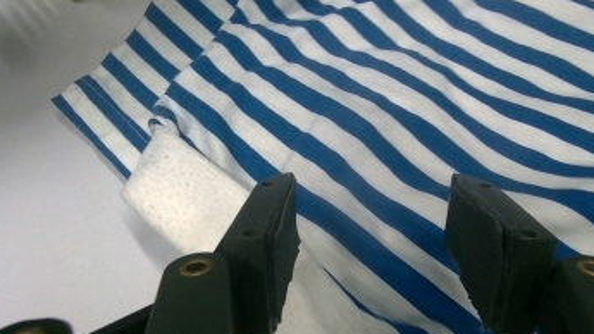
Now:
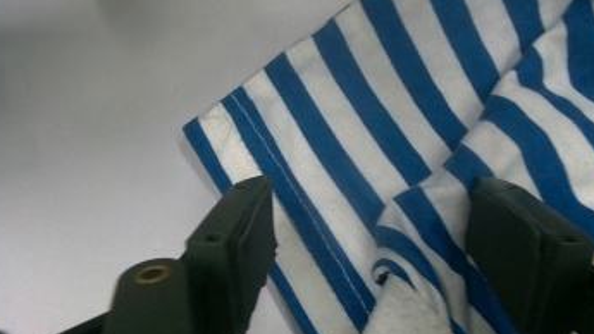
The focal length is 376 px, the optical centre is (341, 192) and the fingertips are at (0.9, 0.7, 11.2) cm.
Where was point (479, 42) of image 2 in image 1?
[213, 15]
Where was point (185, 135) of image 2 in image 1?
[56, 107]
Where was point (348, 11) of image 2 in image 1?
[141, 22]
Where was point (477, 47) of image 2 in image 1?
[213, 17]
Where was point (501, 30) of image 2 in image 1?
[222, 5]
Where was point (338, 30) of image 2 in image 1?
[139, 34]
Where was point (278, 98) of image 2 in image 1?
[111, 77]
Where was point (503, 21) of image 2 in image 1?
[221, 1]
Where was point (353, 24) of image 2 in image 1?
[146, 28]
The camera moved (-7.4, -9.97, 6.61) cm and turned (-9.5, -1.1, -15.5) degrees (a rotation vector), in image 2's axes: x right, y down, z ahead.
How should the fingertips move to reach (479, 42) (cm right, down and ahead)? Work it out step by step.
In image 1: (213, 15)
Lens distortion: small
Without the rotation = (213, 15) rotated by (9.5, 1.1, 15.5) degrees = (274, -98)
Disparity in x = 274 - 479 = -205 px
Pixels from centre = 274 - 341 = -67 px
Depth = (focal length * move right - pixels from centre * move ahead) / disparity = (376 * (-7.4) - (-67) * 6.61) / (-205) = (-2782.4 - (-442.87)) / (-205) = -2339.53 / (-205) = 11.4 cm
Right of the camera = (x - centre x) * depth / focal length = (479 - 341) * 11.4 / 376 = 4.2 cm
Down from the camera = (y - centre y) * depth / focal length = (42 - 192) * 11.4 / 376 = -4.5 cm
From the fingertips = (right, down, depth) - fingertips = (4.2, -4.5, 11.4) - (0.9, 0.7, 11.2) = (3.3, -5.2, 0.2) cm
Is that point where the fingertips would close? no
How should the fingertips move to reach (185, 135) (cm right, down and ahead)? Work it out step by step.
In image 1: (56, 107)
Lens distortion: small
Without the rotation = (56, 107) rotated by (9.5, 1.1, 15.5) degrees = (91, -38)
Disparity in y = -38 - 135 = -173 px
Pixels from centre = -38 - 192 = -230 px
Depth = (focal length * move down - pixels from centre * move ahead) / disparity = (376 * (-9.97) - (-230) * 6.61) / (-173) = (-3748.72 - (-1520.3)) / (-173) = -2228.42 / (-173) = 12.9 cm
Right of the camera = (x - centre x) * depth / focal length = (185 - 341) * 12.9 / 376 = -5.4 cm
Down from the camera = (y - centre y) * depth / focal length = (135 - 192) * 12.9 / 376 = -2.0 cm
From the fingertips = (right, down, depth) - fingertips = (-5.4, -2.0, 12.9) - (0.9, 0.7, 11.2) = (-6.3, -2.7, 1.7) cm
Is that point where the fingertips would close? no
